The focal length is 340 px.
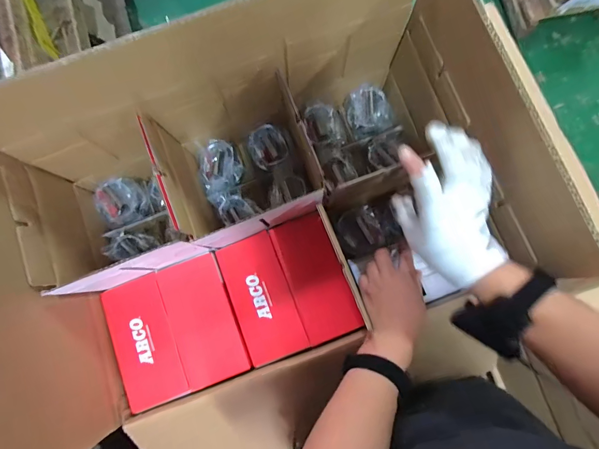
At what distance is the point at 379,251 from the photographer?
1.534 ft

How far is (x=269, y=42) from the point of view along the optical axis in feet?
1.33

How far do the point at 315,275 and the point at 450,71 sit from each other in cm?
31.0

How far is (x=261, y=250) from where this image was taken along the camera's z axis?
1.629ft

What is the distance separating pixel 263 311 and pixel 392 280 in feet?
0.60

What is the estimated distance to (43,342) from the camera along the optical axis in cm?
37.2

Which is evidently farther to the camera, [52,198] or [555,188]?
[52,198]

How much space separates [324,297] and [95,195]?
405 mm

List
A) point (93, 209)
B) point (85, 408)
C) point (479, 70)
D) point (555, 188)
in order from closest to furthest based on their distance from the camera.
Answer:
point (555, 188) → point (479, 70) → point (85, 408) → point (93, 209)

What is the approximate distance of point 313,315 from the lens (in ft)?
1.56

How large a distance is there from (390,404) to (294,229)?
248 millimetres

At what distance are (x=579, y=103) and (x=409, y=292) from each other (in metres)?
1.44

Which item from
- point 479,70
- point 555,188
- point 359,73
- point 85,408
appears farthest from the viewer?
point 359,73

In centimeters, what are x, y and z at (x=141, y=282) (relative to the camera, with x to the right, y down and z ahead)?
(-22.9, 8.5, 49.2)

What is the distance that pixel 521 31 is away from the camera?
4.400ft

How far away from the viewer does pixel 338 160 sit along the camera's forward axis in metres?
0.55

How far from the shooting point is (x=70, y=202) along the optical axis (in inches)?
19.59

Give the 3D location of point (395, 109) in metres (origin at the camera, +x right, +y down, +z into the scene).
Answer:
(0.160, -0.191, 0.567)

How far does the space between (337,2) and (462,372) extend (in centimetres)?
53.6

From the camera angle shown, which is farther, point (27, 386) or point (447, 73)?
point (447, 73)

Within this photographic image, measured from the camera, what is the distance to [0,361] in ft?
1.04

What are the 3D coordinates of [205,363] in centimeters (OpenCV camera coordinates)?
(-13.1, 19.5, 47.5)

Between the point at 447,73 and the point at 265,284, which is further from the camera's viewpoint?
the point at 265,284
